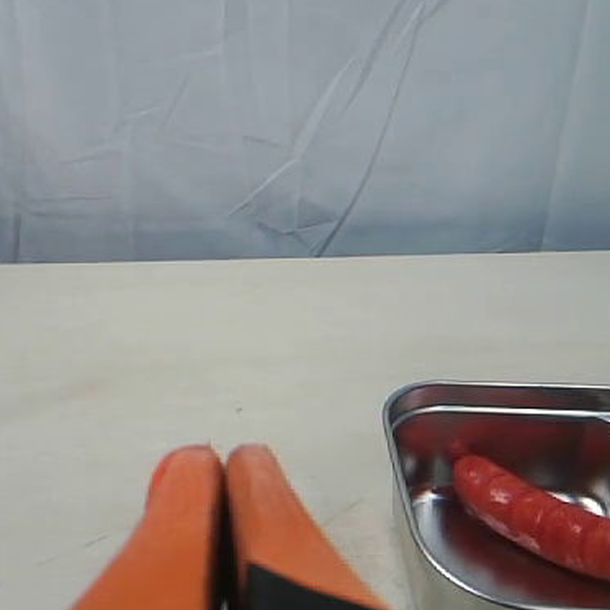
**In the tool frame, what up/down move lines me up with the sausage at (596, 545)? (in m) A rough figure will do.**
down: 0.17

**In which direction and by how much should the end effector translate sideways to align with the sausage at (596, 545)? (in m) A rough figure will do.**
right: 0.17

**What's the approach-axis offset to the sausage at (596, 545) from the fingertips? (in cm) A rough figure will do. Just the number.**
21

